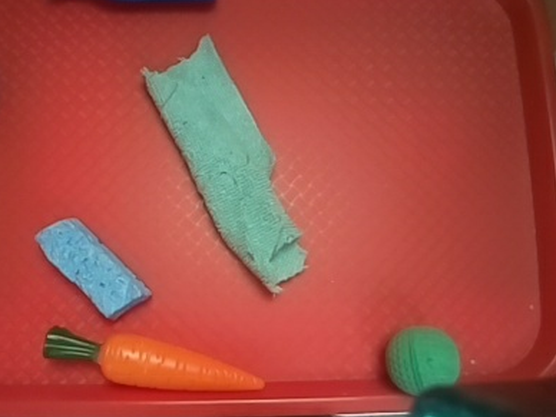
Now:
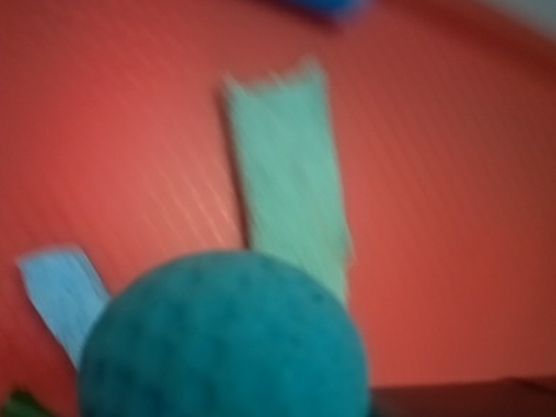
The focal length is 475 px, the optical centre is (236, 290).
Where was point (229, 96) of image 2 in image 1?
[147, 81]
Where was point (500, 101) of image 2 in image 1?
[366, 6]
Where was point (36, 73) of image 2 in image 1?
[15, 114]
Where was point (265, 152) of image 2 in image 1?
[183, 108]
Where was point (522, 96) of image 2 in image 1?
out of view
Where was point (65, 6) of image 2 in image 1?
[21, 64]
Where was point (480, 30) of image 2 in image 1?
out of view
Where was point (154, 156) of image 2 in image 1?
[108, 141]
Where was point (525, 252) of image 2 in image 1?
[432, 115]
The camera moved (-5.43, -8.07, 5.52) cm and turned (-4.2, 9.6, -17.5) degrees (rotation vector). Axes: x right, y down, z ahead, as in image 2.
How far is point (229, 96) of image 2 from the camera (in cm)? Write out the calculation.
Match in image 1: (147, 81)
Lens distortion: small
With the camera's turn undone = (147, 81) rotated by (4.2, -9.6, 17.5) degrees = (137, -1)
Disparity in y = -1 − 96 = -97 px
Pixels from centre = -1 − 290 = -291 px
Depth = (focal length × move down − pixels from centre × move ahead) ÷ disparity = (475 × (-8.07) − (-291) × 5.52) ÷ (-97) = (-3833.25 − (-1606.32)) ÷ (-97) = -2226.93 ÷ (-97) = 23.0 cm
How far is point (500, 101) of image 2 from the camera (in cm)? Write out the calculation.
Match in image 1: (366, 6)
Lens distortion: too large to triangulate
Depth ≈ 25.5 cm
